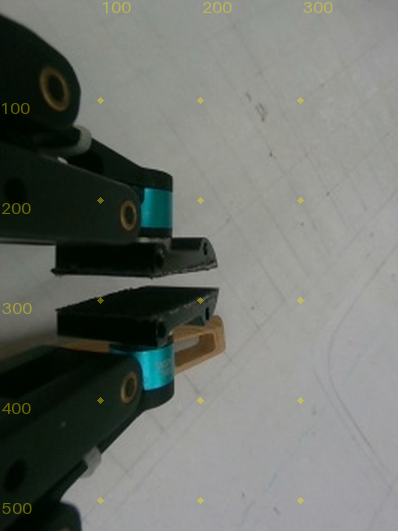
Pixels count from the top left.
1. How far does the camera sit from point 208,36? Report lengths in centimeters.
about 16 centimeters
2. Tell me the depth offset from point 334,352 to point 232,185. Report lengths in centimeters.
about -3 centimeters
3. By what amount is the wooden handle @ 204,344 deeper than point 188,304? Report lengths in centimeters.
about 6 centimeters
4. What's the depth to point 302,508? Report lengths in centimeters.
about 18 centimeters
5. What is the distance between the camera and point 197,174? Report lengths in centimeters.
about 15 centimeters
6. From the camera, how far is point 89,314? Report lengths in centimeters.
about 8 centimeters
